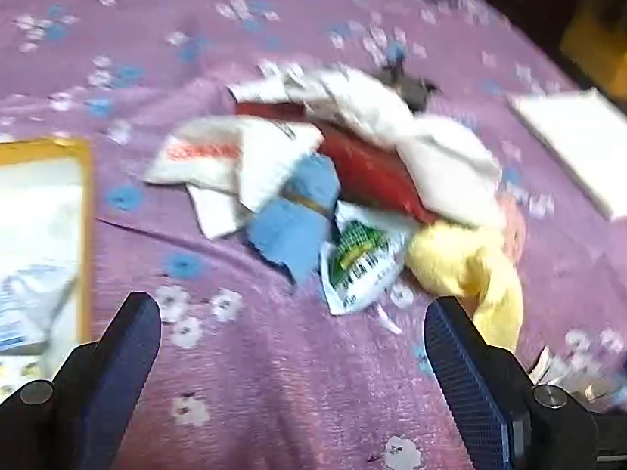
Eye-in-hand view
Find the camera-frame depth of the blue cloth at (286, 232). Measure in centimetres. Estimated at 28.0cm.
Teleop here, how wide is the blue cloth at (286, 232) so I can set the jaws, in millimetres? I'd estimate 40mm.
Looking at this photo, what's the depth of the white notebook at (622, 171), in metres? Roughly 0.415m.
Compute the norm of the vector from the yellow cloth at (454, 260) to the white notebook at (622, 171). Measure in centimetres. My estimate is 30.5cm.
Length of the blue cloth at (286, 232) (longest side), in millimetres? About 67mm.
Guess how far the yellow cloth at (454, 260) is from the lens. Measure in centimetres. The yellow cloth at (454, 260) sits about 27.1cm away.
